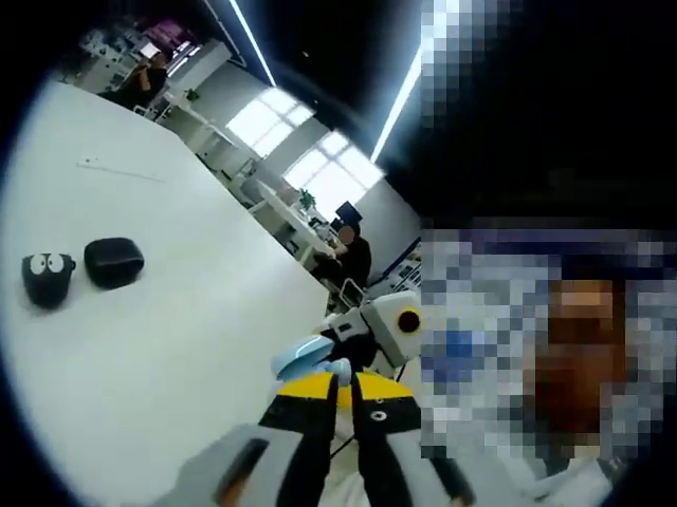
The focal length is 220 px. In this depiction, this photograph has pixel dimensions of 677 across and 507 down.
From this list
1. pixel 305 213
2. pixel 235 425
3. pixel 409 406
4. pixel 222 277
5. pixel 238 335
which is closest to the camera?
pixel 409 406

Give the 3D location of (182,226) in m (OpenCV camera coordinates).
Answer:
(-0.333, -0.086, 0.367)

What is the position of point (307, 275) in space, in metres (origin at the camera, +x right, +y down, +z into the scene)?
(-0.142, 0.028, 0.868)

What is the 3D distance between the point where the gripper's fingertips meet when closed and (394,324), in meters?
0.116

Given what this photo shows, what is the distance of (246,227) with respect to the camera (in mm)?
710

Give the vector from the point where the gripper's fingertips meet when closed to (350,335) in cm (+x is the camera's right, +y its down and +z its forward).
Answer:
(0.9, 1.3, 8.1)

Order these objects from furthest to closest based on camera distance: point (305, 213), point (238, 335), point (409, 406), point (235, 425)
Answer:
point (305, 213)
point (238, 335)
point (235, 425)
point (409, 406)

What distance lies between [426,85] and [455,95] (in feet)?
1.204

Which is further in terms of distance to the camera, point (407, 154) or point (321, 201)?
point (321, 201)

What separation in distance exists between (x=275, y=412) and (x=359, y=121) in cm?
448.8

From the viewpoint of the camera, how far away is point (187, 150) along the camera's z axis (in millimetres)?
762

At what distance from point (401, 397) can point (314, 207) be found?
3.622 m

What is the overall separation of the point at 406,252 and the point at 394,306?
4742mm

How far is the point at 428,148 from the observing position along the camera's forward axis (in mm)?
2807

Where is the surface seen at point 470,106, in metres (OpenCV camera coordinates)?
(1.316, -1.686, 1.571)

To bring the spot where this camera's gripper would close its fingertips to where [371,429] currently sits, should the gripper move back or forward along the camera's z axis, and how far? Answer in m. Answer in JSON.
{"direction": "back", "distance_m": 0.065}

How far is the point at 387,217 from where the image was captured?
491.0cm

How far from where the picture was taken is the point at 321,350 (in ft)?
0.446

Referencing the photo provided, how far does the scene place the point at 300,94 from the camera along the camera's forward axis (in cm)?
389.4

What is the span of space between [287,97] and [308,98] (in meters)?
0.750

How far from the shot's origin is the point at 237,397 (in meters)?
0.206

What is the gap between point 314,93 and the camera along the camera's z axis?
350.7cm

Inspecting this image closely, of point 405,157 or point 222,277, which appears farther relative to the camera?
point 405,157

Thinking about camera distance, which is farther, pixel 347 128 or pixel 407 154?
pixel 347 128

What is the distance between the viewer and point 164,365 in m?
0.155

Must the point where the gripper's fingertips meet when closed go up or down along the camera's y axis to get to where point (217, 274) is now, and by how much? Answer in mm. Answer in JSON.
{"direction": "up", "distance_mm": 39}

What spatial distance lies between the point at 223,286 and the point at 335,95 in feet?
13.917
